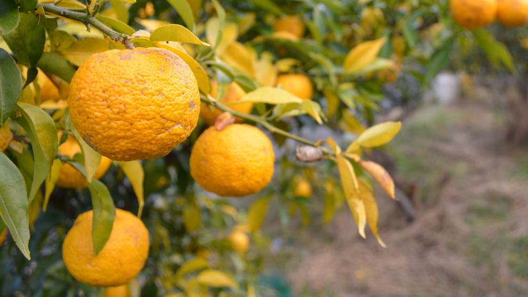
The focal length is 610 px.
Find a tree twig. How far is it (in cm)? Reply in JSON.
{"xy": [88, 22], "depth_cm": 35.0}
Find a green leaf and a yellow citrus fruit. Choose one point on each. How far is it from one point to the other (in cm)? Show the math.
Green leaf: at (39, 141), depth ~ 35.6 cm
Yellow citrus fruit: at (134, 103), depth ~ 32.6 cm
Gap across the image ~ 6.9 cm
Depth gap = 35.6 - 32.6 = 3.0 cm
Total distance = sqrt(gap across the image**2 + depth gap**2) = sqrt(6.9**2 + 3.0**2) = 7.5 cm
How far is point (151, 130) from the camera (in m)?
0.33
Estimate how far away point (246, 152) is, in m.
0.44
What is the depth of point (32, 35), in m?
0.36
